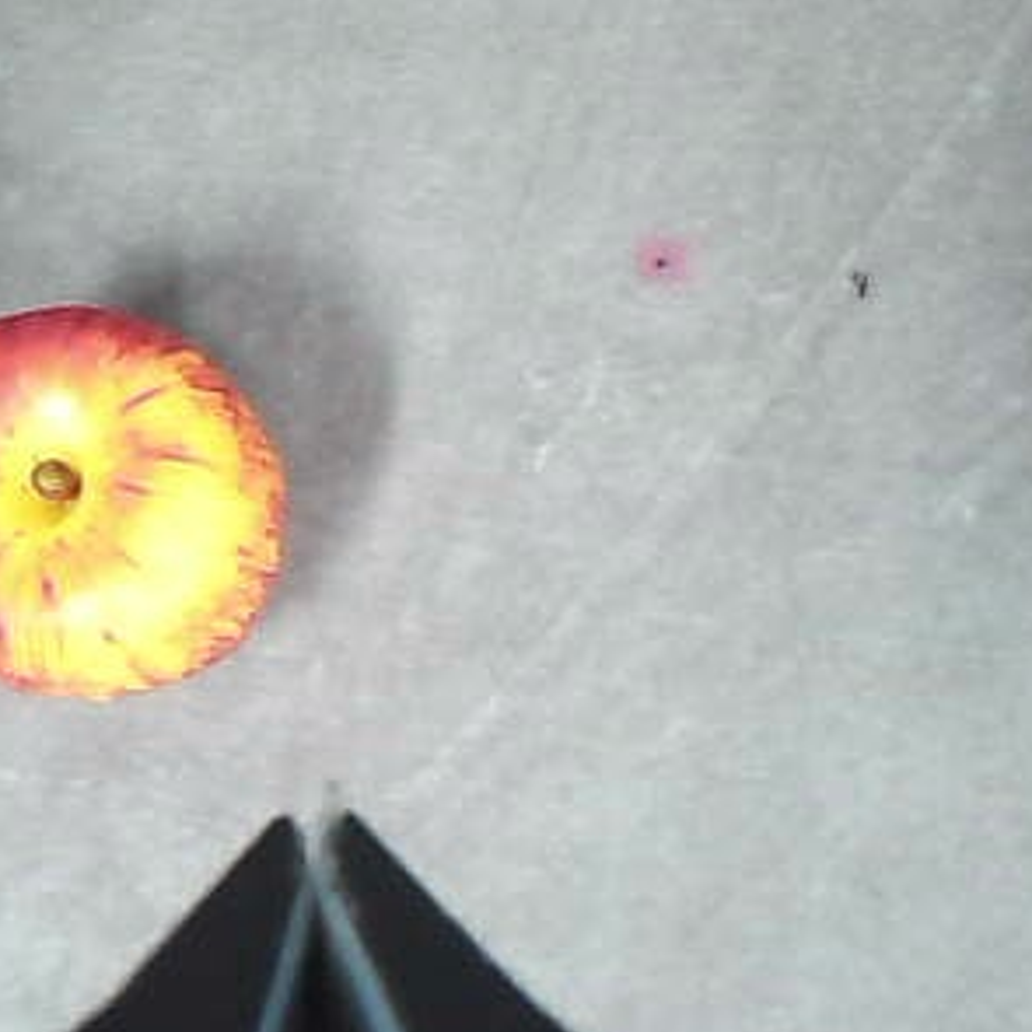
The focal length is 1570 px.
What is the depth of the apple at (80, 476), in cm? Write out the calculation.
Physical size ~ 7.1 cm
Endpoints: (80, 306), (80, 694)
Size in pixels = 694 - 306 = 388 px
Depth = focal length * physical size / size in pixels = 1570 * 7.1 / 388 = 28.7 cm
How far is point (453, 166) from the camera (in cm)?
33.1
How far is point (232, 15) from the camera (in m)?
0.34
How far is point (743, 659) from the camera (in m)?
0.31
